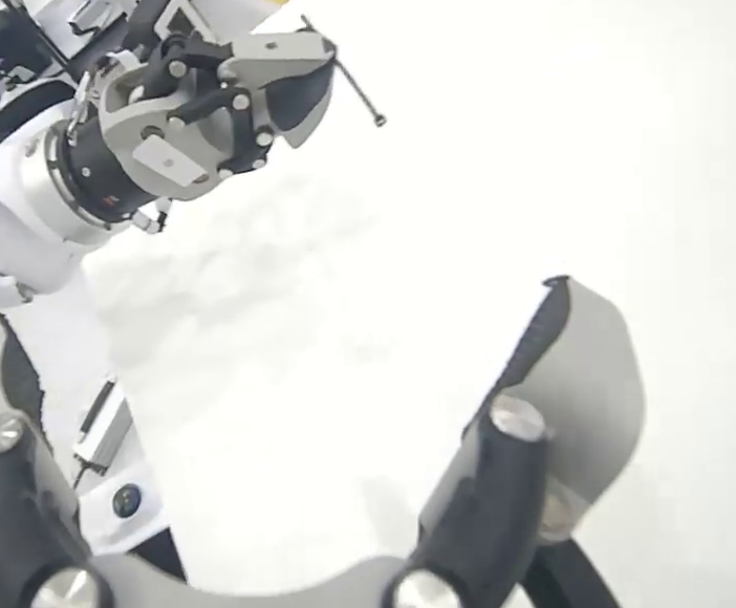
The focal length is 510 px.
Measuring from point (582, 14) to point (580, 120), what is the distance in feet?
0.364

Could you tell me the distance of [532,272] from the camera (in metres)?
0.314

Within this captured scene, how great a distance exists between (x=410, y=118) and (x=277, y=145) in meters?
0.122

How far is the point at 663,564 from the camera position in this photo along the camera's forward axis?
9.31 inches

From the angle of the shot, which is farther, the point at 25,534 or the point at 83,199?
the point at 83,199

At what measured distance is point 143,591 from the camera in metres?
0.059

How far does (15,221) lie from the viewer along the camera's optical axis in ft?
0.813

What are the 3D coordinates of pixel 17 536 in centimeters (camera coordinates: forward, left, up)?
(5.8, 4.9, -3.3)

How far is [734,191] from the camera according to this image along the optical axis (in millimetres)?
305

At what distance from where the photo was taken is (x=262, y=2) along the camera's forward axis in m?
1.861

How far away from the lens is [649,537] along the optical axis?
0.242 meters

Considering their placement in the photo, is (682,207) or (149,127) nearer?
(149,127)

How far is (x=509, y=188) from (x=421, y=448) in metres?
0.183

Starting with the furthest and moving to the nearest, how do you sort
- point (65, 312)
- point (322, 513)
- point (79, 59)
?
point (79, 59), point (65, 312), point (322, 513)

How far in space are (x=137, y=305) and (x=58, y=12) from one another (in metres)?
3.264

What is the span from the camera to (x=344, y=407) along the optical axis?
11.91 inches

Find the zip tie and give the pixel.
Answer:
(359, 91)

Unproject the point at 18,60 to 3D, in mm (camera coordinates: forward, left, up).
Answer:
(2220, 1931, 1379)
